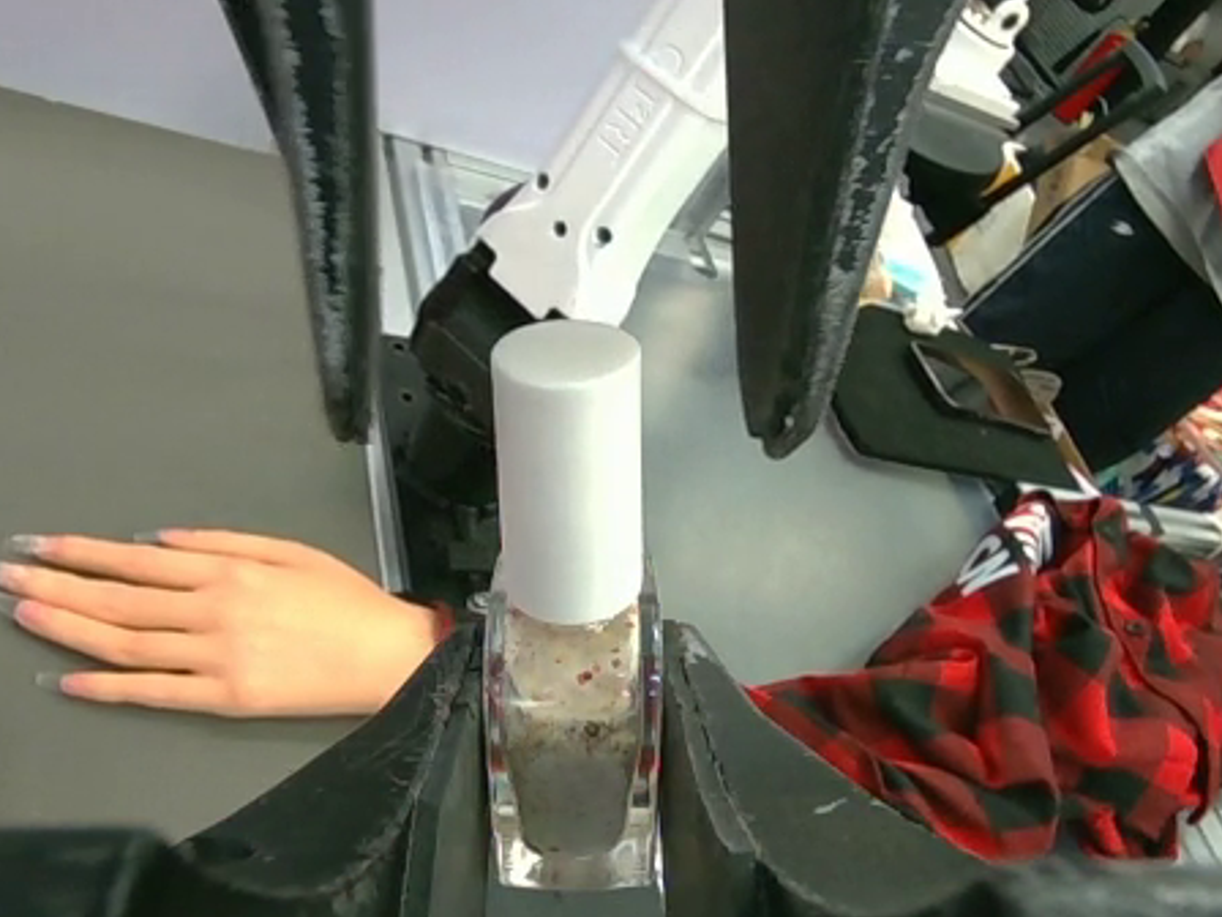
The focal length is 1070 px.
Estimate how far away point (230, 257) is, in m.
0.624
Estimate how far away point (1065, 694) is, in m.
0.603
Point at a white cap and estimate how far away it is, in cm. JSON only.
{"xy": [568, 402], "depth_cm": 10.4}
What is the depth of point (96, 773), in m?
0.418
